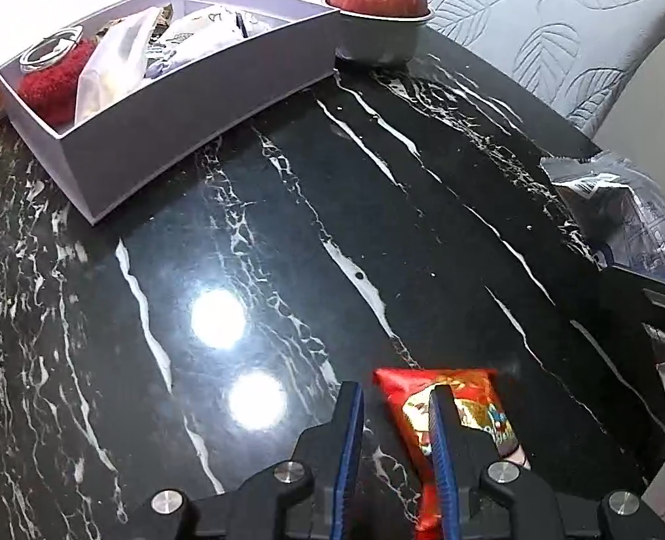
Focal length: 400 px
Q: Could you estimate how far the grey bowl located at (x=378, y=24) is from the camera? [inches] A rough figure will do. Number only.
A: 10
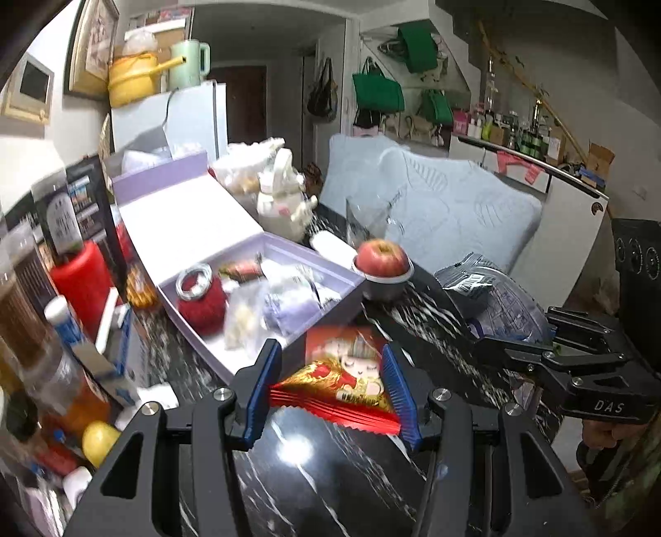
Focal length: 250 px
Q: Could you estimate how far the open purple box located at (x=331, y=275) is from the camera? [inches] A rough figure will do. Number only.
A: 15
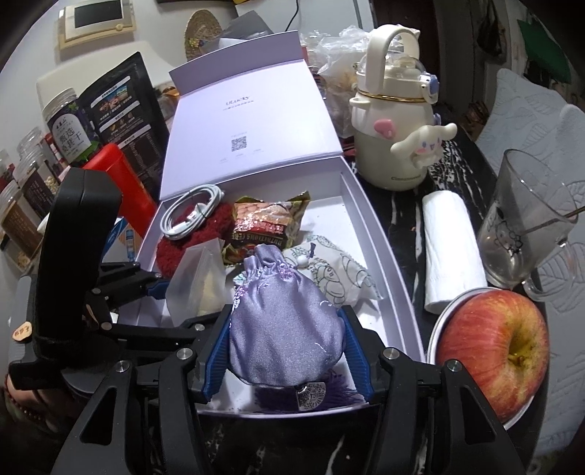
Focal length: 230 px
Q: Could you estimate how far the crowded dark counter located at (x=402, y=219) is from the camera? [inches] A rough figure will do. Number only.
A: 9
